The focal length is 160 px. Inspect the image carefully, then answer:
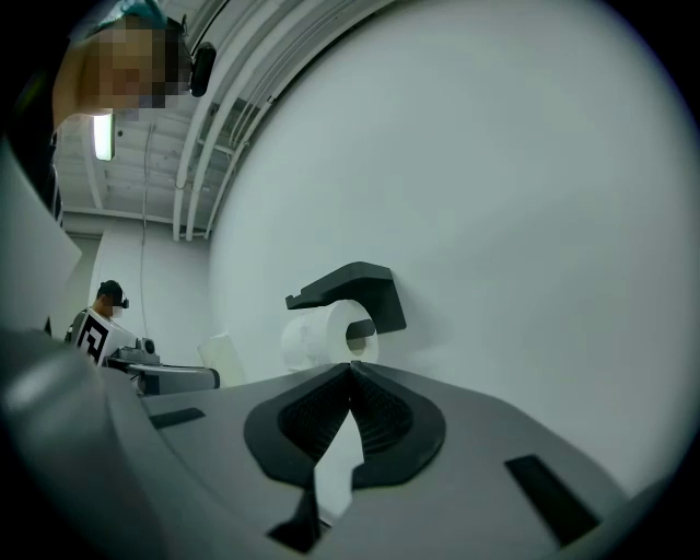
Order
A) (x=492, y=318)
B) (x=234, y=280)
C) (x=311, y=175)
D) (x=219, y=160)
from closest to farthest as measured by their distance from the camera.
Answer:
(x=492, y=318) → (x=311, y=175) → (x=234, y=280) → (x=219, y=160)

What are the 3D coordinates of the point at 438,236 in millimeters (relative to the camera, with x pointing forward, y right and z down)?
(218, 126, -61)

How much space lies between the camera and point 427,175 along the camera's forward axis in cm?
22.8

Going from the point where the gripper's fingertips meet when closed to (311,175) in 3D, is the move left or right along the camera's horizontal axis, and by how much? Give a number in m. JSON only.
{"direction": "left", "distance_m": 0.106}

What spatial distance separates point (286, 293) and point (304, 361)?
30.3 centimetres

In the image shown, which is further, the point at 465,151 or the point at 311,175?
the point at 311,175

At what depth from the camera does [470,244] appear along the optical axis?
191 mm

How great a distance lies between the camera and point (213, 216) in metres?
1.485

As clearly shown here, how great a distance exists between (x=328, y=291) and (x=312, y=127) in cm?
60.4

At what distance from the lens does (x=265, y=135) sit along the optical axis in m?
0.817

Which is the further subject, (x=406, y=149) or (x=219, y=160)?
(x=219, y=160)

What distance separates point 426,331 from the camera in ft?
0.728

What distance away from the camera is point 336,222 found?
0.344 meters

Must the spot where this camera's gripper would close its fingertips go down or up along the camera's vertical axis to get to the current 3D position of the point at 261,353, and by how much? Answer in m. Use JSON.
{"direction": "down", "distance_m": 0.236}

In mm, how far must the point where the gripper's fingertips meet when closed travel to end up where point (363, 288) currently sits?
167

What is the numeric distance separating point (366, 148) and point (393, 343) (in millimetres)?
395

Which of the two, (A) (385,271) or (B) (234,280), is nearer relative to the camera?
(A) (385,271)

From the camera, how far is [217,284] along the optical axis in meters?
1.195

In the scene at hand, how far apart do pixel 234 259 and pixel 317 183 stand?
75.5 centimetres

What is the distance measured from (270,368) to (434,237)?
626 millimetres

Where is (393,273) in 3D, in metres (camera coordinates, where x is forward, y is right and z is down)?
(0.260, 0.068, -0.008)

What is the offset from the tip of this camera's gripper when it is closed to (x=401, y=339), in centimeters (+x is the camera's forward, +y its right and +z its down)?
(13.8, 8.7, 4.3)

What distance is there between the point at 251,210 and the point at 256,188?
0.392ft

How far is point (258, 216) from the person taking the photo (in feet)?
2.109

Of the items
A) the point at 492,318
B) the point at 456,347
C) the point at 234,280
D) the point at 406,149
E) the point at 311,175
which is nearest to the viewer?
the point at 492,318

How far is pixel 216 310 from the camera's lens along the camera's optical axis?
3.977ft

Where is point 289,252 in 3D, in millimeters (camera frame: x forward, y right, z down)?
(454, -177, -77)
